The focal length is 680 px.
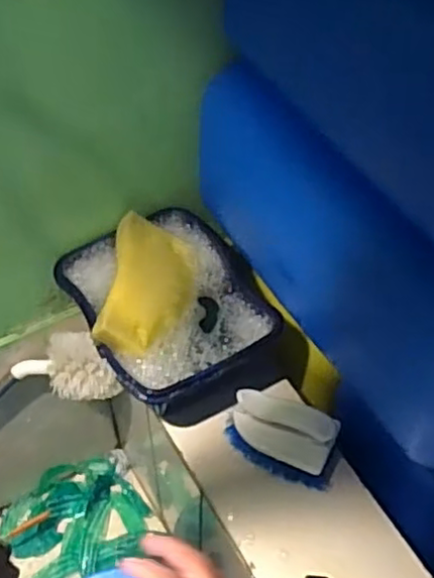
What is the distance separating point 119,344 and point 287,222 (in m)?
0.184

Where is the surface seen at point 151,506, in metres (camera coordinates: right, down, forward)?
(-0.097, 0.327, 0.983)

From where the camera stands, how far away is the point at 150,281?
0.656 meters

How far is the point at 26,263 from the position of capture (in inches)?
27.59

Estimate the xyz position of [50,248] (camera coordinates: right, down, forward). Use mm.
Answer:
(-173, -41, 703)

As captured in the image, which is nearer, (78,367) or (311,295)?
(311,295)

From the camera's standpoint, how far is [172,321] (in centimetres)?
64.9

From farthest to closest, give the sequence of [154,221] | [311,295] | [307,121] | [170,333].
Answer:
[154,221] → [170,333] → [311,295] → [307,121]

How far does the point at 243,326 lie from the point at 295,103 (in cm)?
21.0

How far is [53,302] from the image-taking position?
740 millimetres

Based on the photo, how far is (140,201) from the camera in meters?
0.709

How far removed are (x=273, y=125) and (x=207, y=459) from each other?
308 mm

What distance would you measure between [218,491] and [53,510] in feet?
1.422

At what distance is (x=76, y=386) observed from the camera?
0.715m

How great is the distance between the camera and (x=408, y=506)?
738 millimetres

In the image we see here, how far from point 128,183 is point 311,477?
33.9 centimetres

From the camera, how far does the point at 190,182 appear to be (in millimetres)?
710

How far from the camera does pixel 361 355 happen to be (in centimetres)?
55.1

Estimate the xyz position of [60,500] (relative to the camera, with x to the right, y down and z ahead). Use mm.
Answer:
(-233, 314, 968)

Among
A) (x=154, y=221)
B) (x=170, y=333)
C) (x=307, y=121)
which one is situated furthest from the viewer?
(x=154, y=221)

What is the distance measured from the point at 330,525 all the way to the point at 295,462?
0.210 ft

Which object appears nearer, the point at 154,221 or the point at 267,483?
the point at 267,483

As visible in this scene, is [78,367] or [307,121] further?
[78,367]
